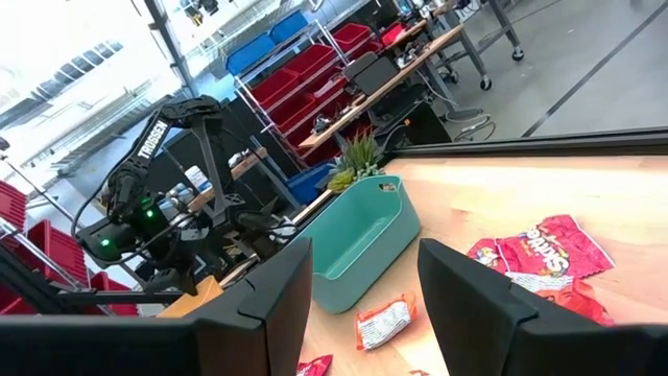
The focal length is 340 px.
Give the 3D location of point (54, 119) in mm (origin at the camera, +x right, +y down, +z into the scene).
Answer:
(-3015, -758, 3584)

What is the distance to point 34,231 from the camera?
1577mm

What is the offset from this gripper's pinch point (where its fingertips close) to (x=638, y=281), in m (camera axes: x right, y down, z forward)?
(0.203, 0.046, 0.126)

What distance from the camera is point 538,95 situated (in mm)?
2735

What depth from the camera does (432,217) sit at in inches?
19.16

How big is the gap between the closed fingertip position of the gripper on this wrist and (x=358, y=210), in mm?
490

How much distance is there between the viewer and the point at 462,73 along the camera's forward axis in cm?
449.6

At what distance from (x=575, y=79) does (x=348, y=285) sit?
2941 mm

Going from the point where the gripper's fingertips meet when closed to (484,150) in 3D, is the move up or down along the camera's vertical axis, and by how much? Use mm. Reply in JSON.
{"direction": "up", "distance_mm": 81}

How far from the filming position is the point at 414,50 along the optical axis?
10.818 feet

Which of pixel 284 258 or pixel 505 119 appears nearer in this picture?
pixel 284 258

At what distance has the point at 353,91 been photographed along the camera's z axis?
10.895 ft

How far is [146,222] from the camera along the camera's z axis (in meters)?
0.596

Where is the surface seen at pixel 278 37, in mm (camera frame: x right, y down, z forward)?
(-570, -1519, 3337)

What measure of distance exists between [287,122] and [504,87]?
220.7 cm

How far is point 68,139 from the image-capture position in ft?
12.293

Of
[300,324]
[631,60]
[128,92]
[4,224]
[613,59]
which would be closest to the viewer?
[300,324]

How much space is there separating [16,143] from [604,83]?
535.5cm

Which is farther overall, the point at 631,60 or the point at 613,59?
the point at 613,59

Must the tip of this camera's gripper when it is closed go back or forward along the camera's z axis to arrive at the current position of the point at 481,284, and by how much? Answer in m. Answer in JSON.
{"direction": "back", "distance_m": 0.036}

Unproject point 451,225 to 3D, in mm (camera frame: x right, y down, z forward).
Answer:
(151, 45, 438)

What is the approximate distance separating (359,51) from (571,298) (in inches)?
136.39

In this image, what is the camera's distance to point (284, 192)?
3.355 metres

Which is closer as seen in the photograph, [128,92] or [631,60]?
[631,60]

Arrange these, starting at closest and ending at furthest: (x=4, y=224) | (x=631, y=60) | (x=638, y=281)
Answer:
(x=638, y=281) → (x=4, y=224) → (x=631, y=60)

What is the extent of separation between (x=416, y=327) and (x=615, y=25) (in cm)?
378.4

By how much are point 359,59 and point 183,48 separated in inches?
79.57
